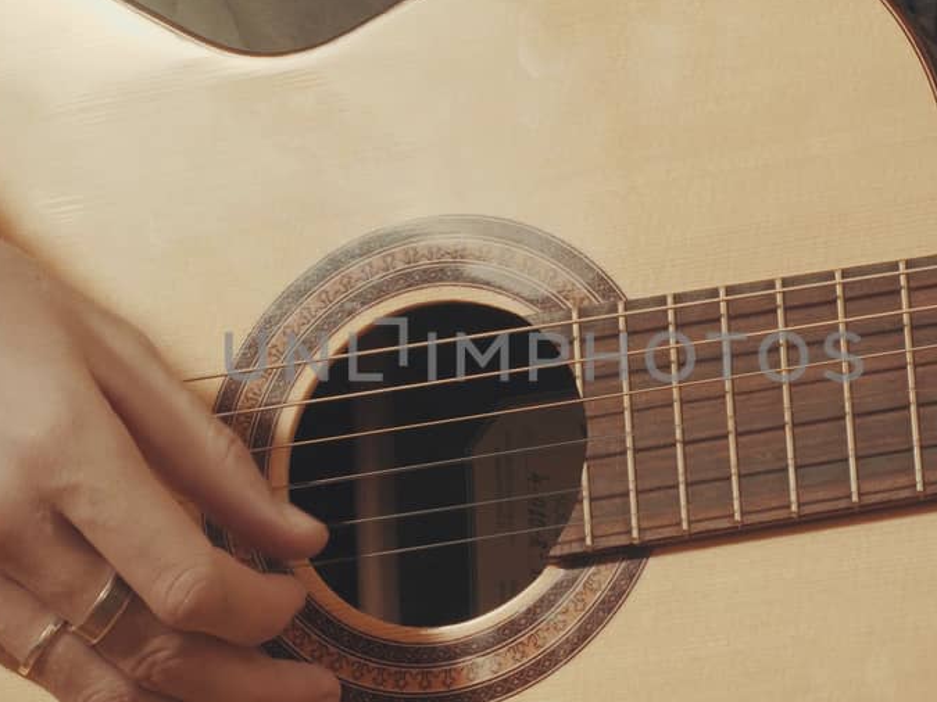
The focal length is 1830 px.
**Question:** How wide is the guitar soundhole @ column 439, row 461 from the gripper's point of view in cm?
**Answer:** 8.9 cm

**Question:** Tell me the distance between the camera and the guitar soundhole @ column 439, row 461. I need it in cm.
**Answer:** 47.6 cm

